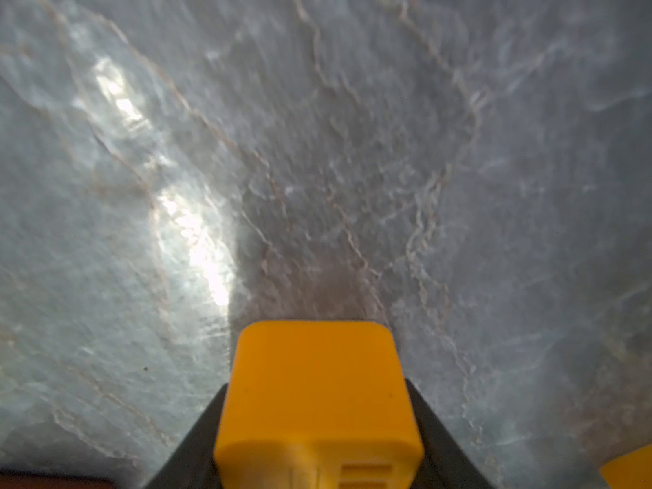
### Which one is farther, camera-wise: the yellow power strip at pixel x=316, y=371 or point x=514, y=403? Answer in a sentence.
In terms of distance to the camera, between the yellow power strip at pixel x=316, y=371 and point x=514, y=403 the larger belongs to point x=514, y=403.

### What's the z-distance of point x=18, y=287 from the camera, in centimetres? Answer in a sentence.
The distance from the camera to point x=18, y=287 is 7 centimetres.

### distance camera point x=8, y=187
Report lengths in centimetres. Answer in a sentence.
From where the picture was taken, point x=8, y=187 is about 6 centimetres away.

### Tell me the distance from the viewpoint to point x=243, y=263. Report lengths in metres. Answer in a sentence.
Point x=243, y=263 has a depth from the camera of 0.07 metres.

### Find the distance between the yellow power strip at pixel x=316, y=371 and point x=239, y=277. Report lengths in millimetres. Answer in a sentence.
The straight-line distance between the yellow power strip at pixel x=316, y=371 and point x=239, y=277 is 31 millimetres.

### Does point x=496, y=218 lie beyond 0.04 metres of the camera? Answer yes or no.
yes

